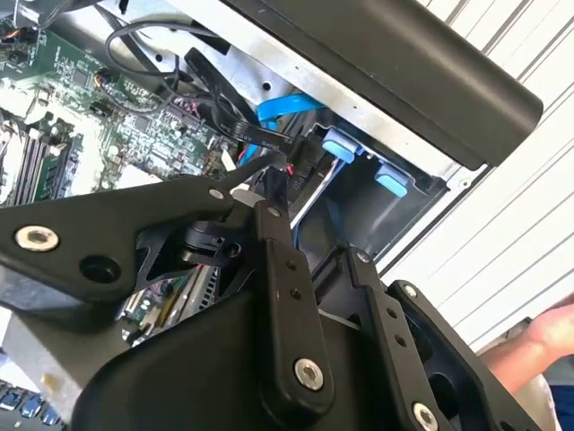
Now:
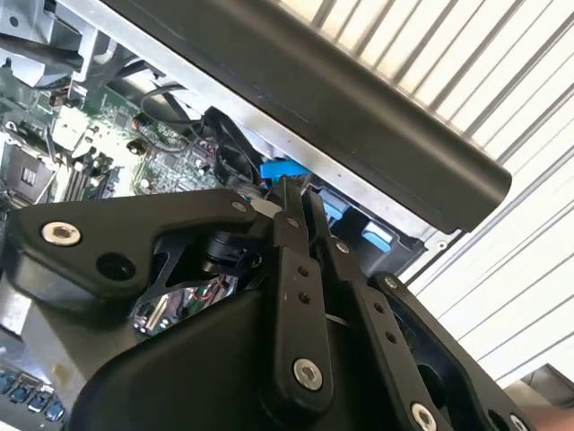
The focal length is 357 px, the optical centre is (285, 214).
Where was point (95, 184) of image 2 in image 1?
[56, 153]
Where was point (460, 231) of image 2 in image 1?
[486, 165]
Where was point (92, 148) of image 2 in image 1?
[48, 114]
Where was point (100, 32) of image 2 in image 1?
out of view
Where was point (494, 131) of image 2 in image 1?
hidden
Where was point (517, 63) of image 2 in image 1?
[513, 0]
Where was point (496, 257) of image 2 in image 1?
[486, 210]
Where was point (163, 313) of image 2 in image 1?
[144, 294]
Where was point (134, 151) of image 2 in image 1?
[98, 113]
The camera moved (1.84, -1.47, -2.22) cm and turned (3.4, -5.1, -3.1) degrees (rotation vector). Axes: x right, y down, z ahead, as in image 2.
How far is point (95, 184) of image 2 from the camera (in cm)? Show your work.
In image 1: (56, 153)
Lens distortion: small
Corrected for the turn = (56, 153) rotated by (-3.4, 5.1, 3.1) degrees = (103, 166)
Disparity in y = 166 − 184 = -18 px
Pixels from centre = 166 − 214 = -48 px
Depth = (focal length × move down − pixels from centre × move ahead) / disparity = (357 × (-1.47) − (-48) × (-2.22)) / (-18) = (-524.79 − 106.56) / (-18) = -631.35 / (-18) = 35.1 cm
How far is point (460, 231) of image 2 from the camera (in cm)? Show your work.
In image 1: (486, 165)
Lens distortion: small
Corrected for the turn = (486, 165) rotated by (-3.4, 5.1, 3.1) degrees = (531, 197)
Disparity in x = 531 − 460 = 71 px
Pixels from centre = 531 − 285 = 246 px
Depth = (focal length × move right − pixels from centre × move ahead) / disparity = (357 × 1.84 − 246 × (-2.22)) / 71 = (656.88 − (-546.12)) / 71 = 1203 / 71 = 16.9 cm
